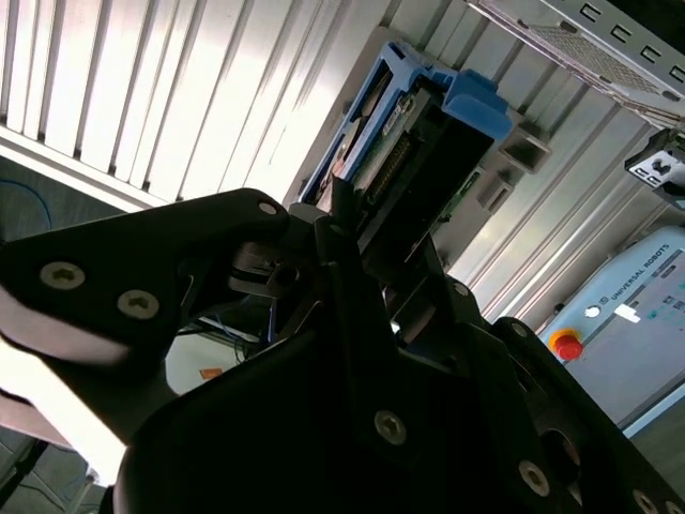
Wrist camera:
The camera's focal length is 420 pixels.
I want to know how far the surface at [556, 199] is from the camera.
18.1 inches.
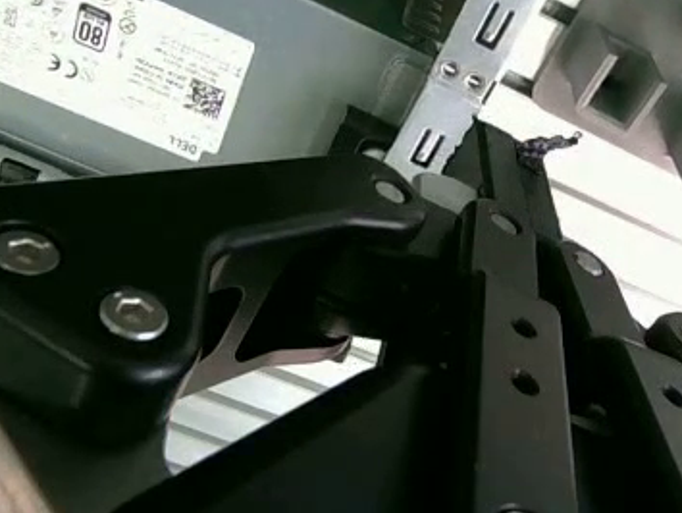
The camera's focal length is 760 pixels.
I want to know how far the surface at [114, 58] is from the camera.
8.5 inches.
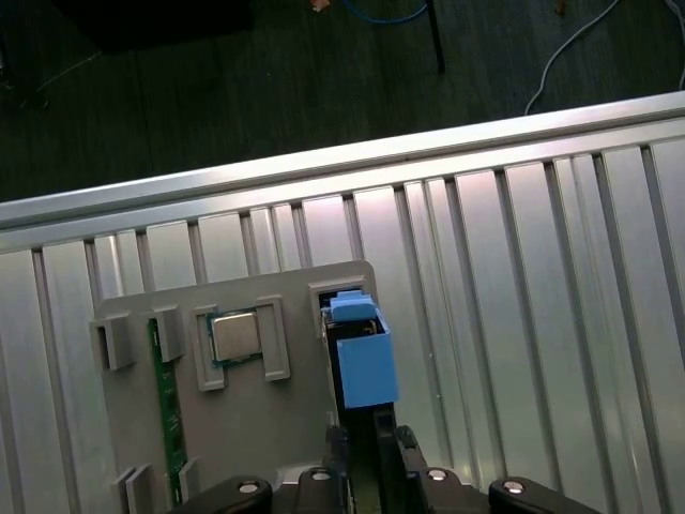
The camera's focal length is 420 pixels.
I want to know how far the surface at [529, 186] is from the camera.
12.8 inches.
